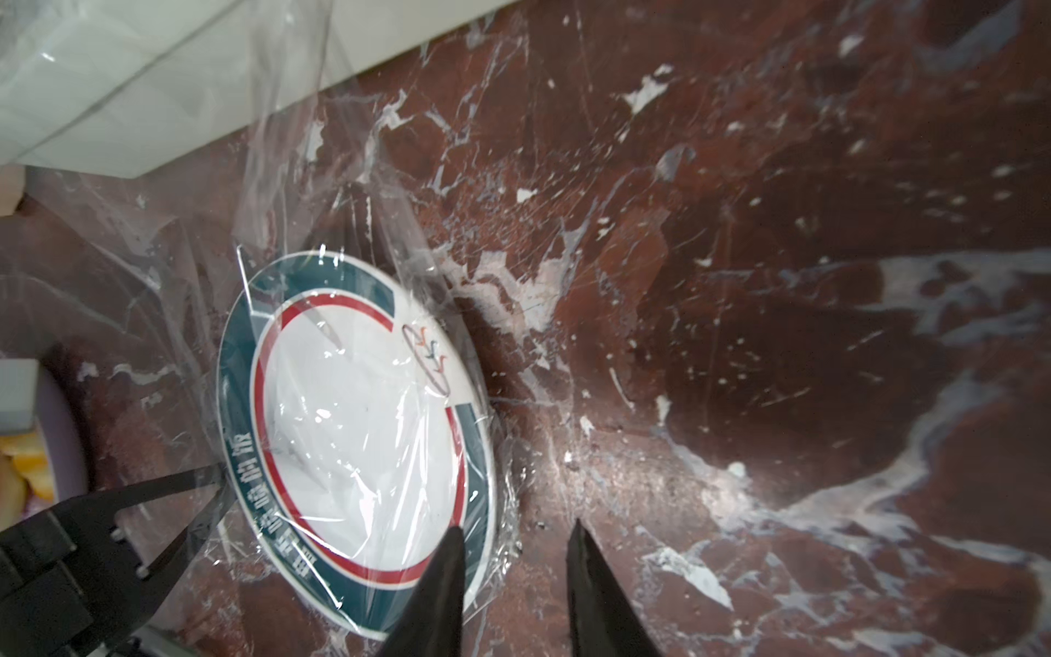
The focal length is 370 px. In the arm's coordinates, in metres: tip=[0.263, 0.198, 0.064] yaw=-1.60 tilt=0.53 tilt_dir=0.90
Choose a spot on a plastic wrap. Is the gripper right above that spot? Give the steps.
Plastic wrap: at (363, 433)
Going straight down, the gripper lands at: (578, 446)
Gap right in the image ≈ -0.109 m
Gap up in the image ≈ -0.012 m, after correcting for the viewing angle (in raw pixels, the point is above the landing spot)
Image right, in the arm's axes = (cos(yaw), sin(yaw)) = (cos(-1.60), sin(-1.60)) = (-0.029, -1.000)
Image up, in the arm's axes = (-sin(yaw), cos(yaw)) = (1.000, -0.029)
Move = gap right * image right + gap up * image up = -0.109 * (-0.029, -1.000) + (-0.012) * (1.000, -0.029) = (-0.009, 0.109) m
Goal = tip + move = (0.263, 0.198) + (-0.009, 0.109) = (0.254, 0.307) m
Length of the move = sqrt((-0.009)^2 + 0.109^2) = 0.109 m
Lined up (within 0.02 m)? 0.109 >= 0.02, so no
